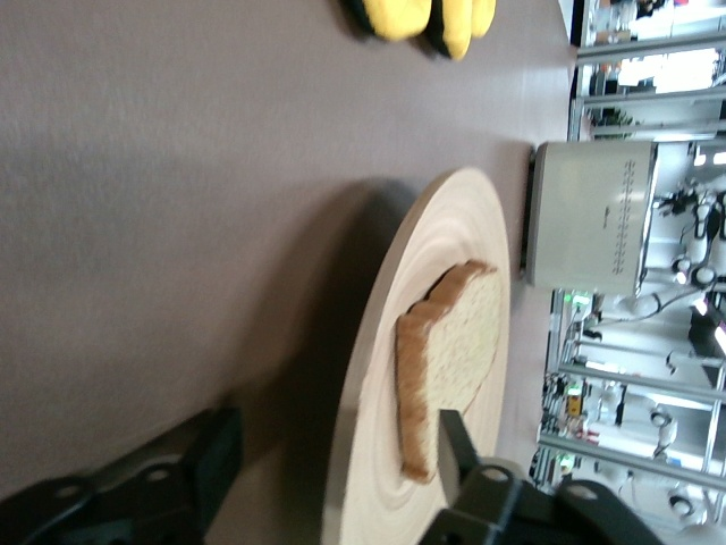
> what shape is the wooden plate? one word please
round
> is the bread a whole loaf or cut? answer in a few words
cut, a single slice
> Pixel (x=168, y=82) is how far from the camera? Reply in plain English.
About 124 mm from the camera.
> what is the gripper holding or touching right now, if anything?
one of its fingers looks to be touching the edge of the bread slice.
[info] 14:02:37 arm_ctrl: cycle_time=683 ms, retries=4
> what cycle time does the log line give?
the log gives a cycle time of 683 ms.
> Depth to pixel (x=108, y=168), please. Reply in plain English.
It's roughly 111 mm from the lens.
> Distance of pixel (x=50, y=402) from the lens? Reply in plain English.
The depth is 104 mm.
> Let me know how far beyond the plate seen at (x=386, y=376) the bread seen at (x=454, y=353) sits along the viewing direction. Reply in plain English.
Roughly 42 mm farther from the camera.
